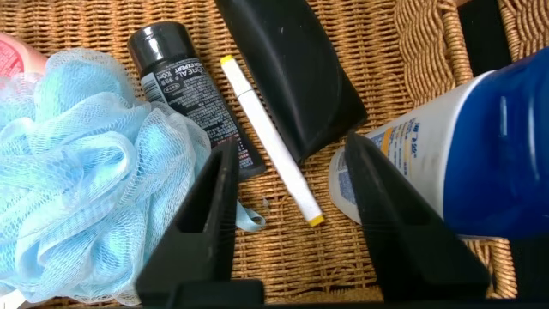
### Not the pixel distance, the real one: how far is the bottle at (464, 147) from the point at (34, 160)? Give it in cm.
16.3 centimetres

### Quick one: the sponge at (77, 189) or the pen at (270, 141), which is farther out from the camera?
The pen

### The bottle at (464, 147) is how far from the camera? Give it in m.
0.082 metres

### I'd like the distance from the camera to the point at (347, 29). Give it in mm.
243 millimetres

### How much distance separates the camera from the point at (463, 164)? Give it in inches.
3.2 inches

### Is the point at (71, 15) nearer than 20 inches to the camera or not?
Yes

